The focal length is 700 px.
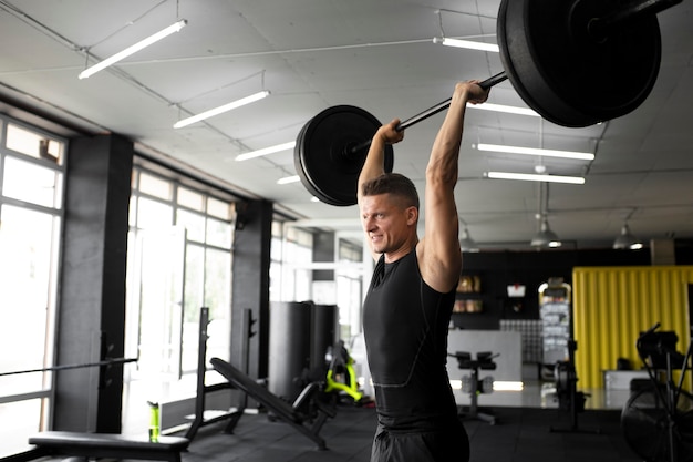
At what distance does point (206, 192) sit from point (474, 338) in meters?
4.40

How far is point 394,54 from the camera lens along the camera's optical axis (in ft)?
13.5

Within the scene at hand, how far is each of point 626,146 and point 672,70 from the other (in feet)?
6.23

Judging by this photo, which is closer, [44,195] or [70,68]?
[70,68]

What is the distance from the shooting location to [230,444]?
18.8 ft

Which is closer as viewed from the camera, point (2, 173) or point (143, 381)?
point (2, 173)

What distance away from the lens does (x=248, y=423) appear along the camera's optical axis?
6.85 m

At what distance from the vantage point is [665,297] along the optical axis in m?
10.3

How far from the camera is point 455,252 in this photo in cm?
143

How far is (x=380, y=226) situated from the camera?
1579 millimetres

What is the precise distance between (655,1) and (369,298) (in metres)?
0.85

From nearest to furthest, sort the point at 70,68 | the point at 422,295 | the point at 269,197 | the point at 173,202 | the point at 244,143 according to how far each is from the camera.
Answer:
1. the point at 422,295
2. the point at 70,68
3. the point at 244,143
4. the point at 173,202
5. the point at 269,197

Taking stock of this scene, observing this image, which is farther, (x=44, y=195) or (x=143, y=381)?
(x=143, y=381)

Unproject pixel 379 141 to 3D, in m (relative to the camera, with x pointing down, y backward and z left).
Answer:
(-0.25, -1.95, -0.09)

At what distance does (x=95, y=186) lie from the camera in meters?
5.58

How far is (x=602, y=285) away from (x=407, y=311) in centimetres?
978

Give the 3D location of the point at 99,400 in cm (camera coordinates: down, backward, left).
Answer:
(128, -530, 187)

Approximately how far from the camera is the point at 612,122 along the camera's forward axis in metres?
5.43

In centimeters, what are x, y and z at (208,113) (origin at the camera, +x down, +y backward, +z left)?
(-79, -473, 93)

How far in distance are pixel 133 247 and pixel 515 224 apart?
6302mm

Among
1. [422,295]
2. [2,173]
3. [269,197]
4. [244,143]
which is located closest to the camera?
[422,295]

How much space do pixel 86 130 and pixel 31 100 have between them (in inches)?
29.6

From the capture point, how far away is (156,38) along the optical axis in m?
3.39
